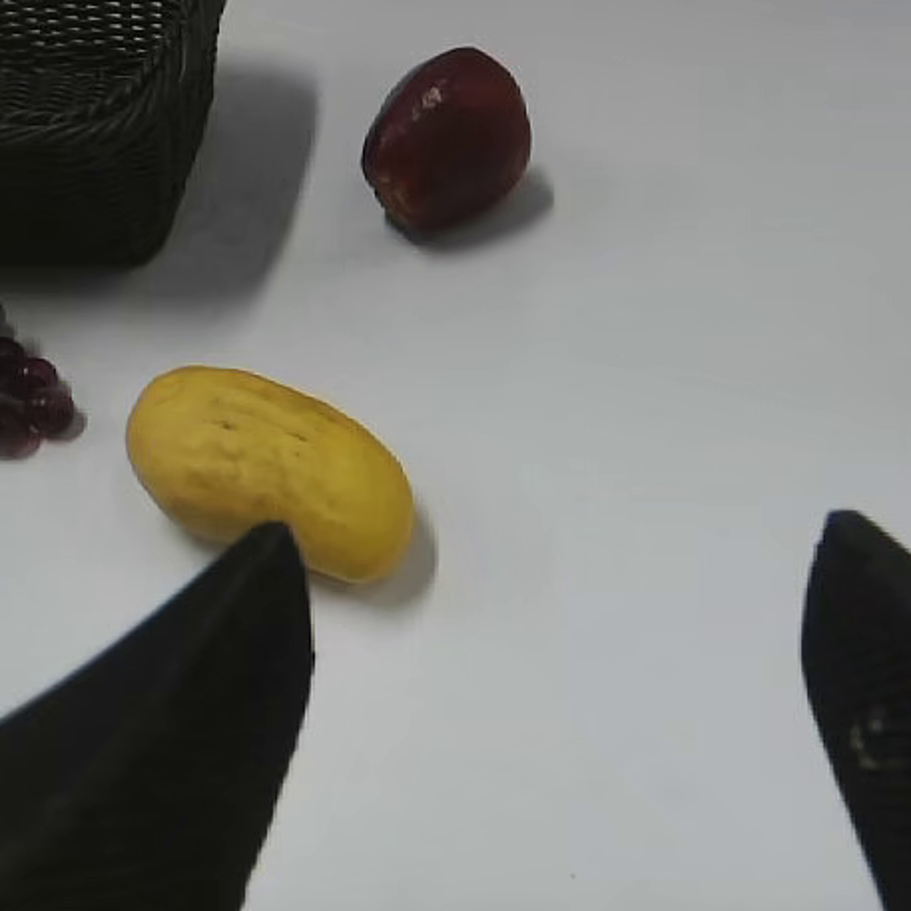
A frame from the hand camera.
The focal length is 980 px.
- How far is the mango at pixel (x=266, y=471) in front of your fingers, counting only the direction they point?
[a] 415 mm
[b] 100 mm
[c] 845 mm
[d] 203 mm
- [d]
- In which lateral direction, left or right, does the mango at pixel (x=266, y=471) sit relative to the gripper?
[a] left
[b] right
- [a]
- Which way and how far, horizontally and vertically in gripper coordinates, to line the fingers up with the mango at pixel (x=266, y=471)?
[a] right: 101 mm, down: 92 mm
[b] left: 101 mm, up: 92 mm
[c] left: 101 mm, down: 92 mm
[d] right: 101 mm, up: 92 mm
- [c]
